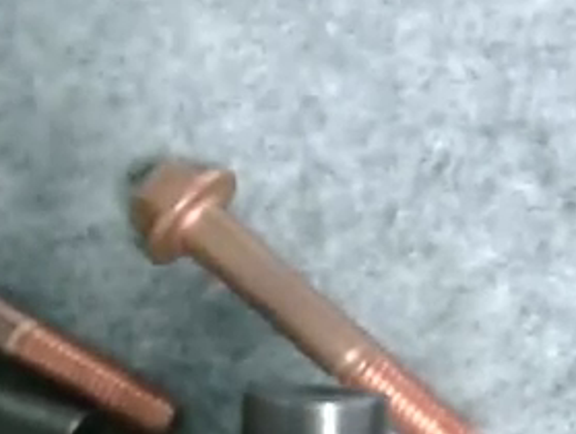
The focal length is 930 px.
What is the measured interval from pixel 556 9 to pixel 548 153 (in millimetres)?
31

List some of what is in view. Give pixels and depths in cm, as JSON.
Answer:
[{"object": "copper bolt", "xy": [304, 323], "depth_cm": 15.1}]

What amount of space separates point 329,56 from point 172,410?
7.3cm

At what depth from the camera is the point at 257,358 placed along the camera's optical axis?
6.20 inches

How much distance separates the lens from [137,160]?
173mm

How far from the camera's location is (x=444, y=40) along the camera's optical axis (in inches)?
7.08

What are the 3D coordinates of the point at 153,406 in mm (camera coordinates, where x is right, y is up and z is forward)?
(-22, -30, 150)

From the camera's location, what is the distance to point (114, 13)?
18.5cm

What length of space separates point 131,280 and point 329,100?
1.94 inches

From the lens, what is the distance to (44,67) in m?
0.182

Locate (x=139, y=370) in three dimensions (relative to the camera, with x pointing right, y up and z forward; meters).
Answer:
(-0.025, -0.026, 0.158)

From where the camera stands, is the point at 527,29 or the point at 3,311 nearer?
the point at 3,311

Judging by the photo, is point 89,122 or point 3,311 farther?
point 89,122

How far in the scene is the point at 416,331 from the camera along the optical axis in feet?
0.517

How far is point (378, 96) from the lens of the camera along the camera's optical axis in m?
0.176

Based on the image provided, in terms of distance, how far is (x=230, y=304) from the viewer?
0.530 ft

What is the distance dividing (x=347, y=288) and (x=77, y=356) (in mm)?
46
